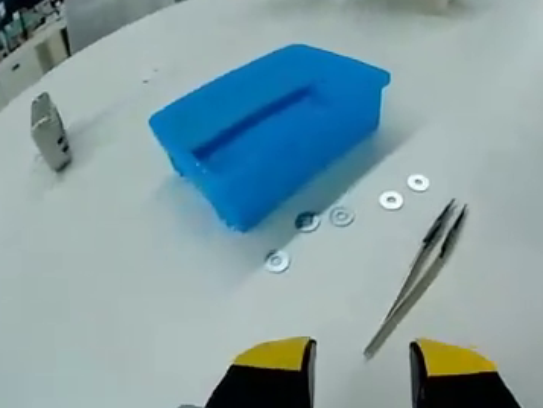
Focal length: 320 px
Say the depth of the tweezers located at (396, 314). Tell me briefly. Roughly 16.3 cm.
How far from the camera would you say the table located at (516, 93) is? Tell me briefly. 27.2 cm or so.
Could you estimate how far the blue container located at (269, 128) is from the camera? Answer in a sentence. It's 29.2 cm away.
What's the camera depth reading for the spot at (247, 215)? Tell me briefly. About 21.3 cm.
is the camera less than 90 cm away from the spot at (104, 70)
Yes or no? yes
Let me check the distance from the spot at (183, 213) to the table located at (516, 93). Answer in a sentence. It comes to 36.9 cm.
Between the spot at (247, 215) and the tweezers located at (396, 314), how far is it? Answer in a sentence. It comes to 11.1 cm.
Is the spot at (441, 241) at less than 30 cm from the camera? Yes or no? yes
